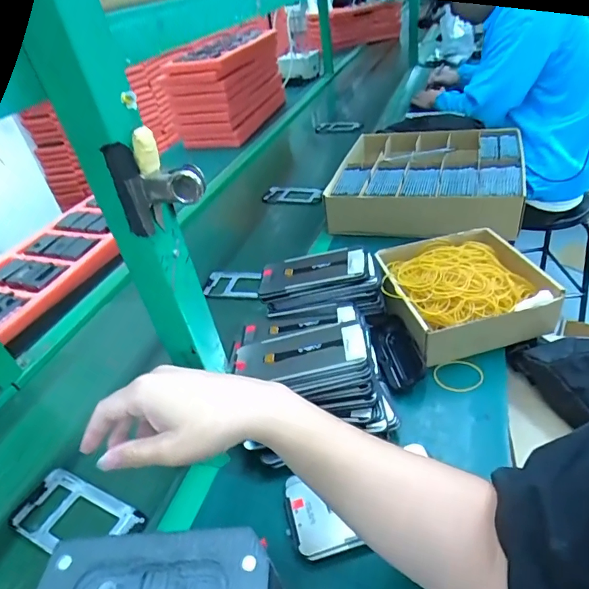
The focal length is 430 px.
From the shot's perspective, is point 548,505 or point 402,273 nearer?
point 548,505

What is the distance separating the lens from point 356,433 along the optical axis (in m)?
0.351

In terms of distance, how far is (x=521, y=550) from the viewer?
29.8 centimetres

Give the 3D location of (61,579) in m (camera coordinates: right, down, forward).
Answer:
(-0.112, 0.137, 0.207)

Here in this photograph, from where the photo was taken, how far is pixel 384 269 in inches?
25.44

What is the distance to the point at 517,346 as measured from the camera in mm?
594

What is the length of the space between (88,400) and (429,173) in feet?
2.466

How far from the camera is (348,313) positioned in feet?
1.947

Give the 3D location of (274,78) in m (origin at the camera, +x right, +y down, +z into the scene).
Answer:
(-0.080, -0.863, 1.732)

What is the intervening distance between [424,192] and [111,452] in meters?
0.689

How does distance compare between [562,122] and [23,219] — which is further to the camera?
[23,219]

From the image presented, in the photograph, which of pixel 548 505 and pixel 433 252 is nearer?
pixel 548 505

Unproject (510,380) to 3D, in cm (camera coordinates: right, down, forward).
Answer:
(29.2, 11.6, 58.3)

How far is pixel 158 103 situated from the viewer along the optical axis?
241.9 cm

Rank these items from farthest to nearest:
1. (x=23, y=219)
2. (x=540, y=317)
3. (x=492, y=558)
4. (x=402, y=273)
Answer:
(x=23, y=219)
(x=402, y=273)
(x=540, y=317)
(x=492, y=558)

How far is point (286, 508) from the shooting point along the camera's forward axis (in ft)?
1.470

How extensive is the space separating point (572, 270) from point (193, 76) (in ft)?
6.009

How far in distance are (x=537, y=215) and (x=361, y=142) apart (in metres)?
0.637

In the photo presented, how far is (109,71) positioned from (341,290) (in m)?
0.384

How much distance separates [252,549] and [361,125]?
142.1cm

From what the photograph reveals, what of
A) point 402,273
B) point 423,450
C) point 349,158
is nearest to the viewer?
point 423,450

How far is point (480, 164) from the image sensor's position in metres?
0.863

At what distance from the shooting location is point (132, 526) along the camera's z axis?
1.568 ft
